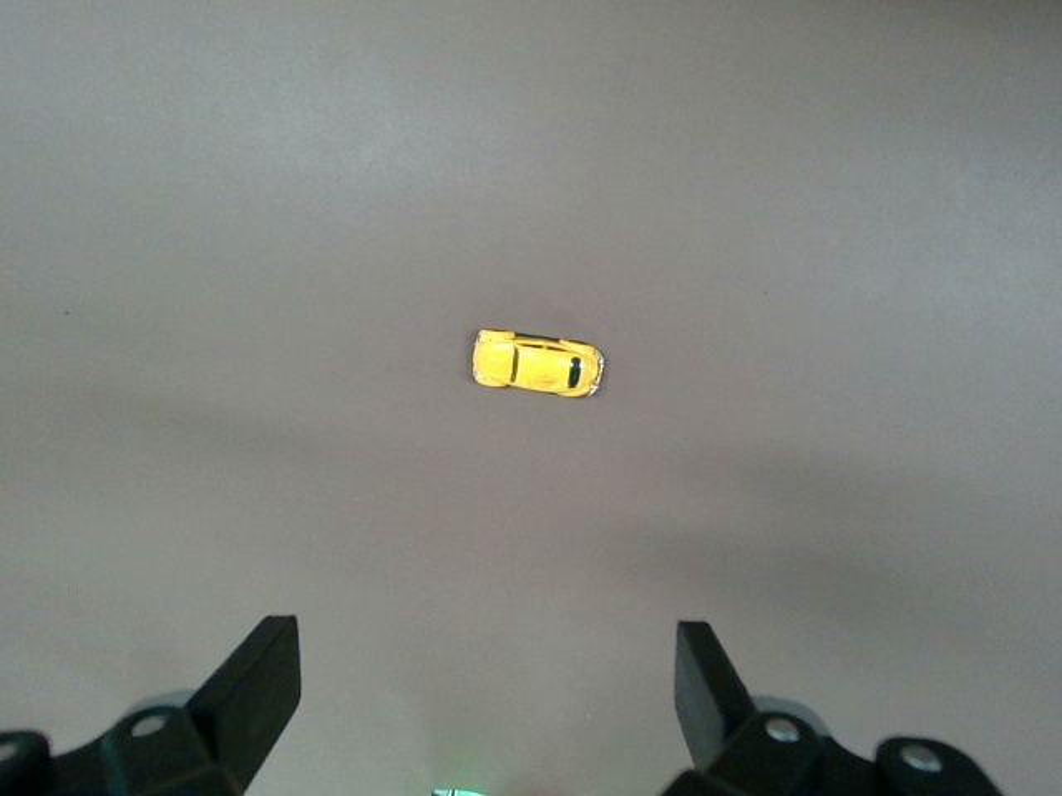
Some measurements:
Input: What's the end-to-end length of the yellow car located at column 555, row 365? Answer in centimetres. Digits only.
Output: 10.7
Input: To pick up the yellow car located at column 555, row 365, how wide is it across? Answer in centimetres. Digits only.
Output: 4.4
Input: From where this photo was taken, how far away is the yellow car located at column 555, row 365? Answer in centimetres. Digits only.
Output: 52.3
